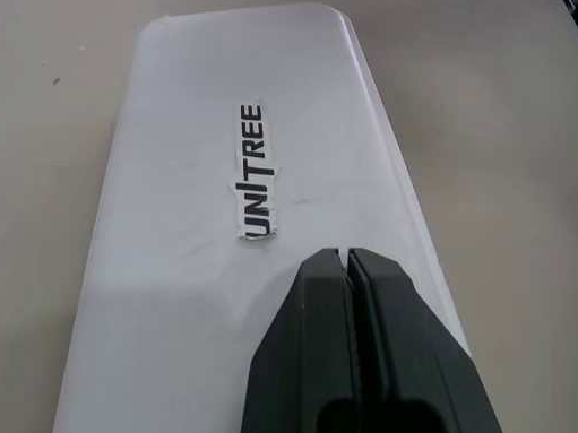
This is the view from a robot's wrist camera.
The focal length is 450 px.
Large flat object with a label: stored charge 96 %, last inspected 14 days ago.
<question>From the camera, how far is the spot at pixel 264,266? Answer in m.</question>
<answer>0.102</answer>
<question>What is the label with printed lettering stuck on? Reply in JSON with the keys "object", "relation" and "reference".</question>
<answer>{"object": "label", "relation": "on", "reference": "large white object"}</answer>
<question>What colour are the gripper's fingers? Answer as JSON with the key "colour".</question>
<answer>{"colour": "black"}</answer>
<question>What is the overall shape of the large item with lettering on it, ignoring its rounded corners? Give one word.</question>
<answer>Rectangular</answer>
<question>Which is more close to camera, the spot located at 200,231 or the spot at pixel 507,185?</question>
<answer>spot located at 200,231</answer>
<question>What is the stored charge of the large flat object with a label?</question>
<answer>Its stored charge is 96 %.</answer>
